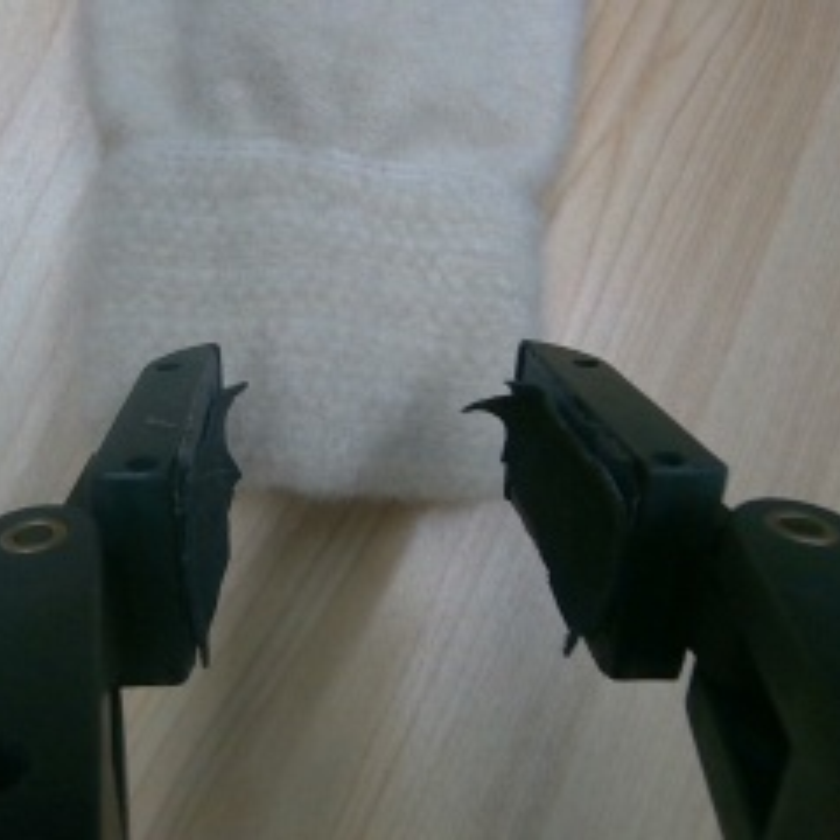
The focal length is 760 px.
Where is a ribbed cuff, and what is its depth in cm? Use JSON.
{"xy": [337, 264], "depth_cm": 13.0}
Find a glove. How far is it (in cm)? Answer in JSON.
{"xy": [330, 131], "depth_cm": 14.0}
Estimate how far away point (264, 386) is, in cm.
12.0
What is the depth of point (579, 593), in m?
0.086
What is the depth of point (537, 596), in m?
0.133
